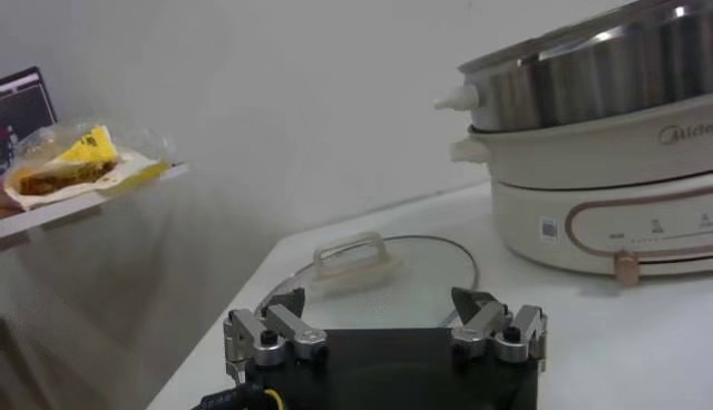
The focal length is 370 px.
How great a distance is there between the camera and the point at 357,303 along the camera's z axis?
0.43 metres

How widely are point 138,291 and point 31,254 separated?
0.936 ft

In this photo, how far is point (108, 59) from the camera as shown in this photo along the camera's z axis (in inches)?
28.94

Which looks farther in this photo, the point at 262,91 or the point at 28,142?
the point at 262,91

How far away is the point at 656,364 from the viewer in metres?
0.24

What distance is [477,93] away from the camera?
1.227 ft

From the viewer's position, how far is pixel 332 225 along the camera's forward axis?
768 millimetres

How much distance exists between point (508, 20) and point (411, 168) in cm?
31.3

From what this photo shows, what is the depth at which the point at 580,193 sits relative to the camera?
1.031ft

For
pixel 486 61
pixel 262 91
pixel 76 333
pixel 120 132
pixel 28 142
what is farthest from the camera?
pixel 76 333

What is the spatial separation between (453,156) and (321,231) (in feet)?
1.29

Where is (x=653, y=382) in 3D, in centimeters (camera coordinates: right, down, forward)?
(18.5, 10.9, 22.8)

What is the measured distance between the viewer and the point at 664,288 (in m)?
0.30

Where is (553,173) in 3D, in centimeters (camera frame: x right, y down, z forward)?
(17.4, -3.2, 32.7)

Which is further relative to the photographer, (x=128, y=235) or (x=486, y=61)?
(x=128, y=235)

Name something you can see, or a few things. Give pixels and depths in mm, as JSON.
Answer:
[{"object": "lid", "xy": [373, 269], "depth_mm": 445}]

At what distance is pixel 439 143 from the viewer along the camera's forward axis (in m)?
0.72

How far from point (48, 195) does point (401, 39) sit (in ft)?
1.96
